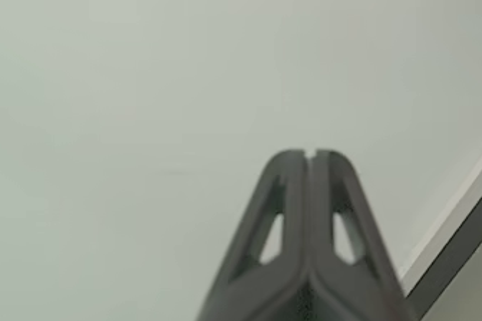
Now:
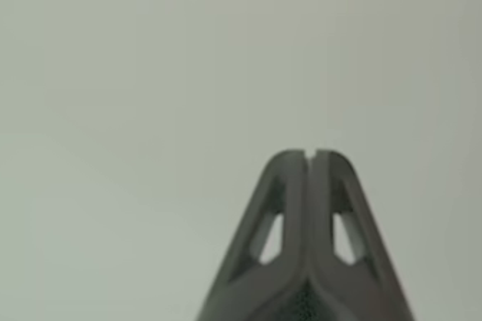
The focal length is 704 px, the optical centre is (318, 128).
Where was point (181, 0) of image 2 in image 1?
out of view
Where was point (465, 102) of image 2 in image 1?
[295, 113]
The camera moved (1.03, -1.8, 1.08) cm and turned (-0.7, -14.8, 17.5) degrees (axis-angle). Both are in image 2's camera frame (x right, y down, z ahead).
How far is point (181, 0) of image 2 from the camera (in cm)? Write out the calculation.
Same point in image 1: out of view, so can't triangulate
Estimated depth ≈ 63.5 cm
